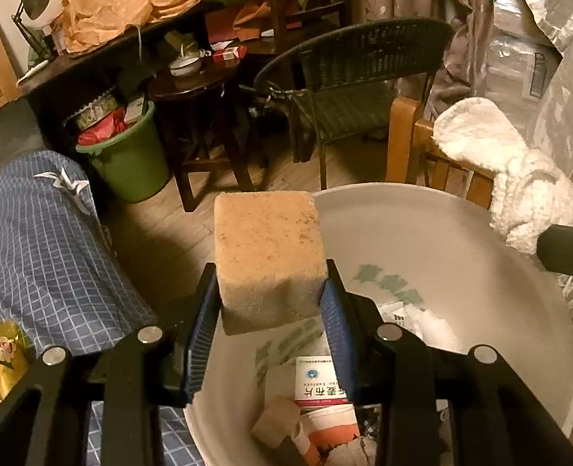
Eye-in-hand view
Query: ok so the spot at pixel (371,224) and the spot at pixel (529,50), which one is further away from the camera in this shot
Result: The spot at pixel (529,50), by depth.
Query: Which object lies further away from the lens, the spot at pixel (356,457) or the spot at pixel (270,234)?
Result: That's the spot at pixel (356,457).
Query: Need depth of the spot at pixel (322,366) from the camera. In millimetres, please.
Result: 315 mm, roughly.
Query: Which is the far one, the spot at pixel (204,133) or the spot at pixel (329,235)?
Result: The spot at pixel (204,133), it's more distant.
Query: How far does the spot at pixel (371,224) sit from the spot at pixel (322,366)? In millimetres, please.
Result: ~155 mm
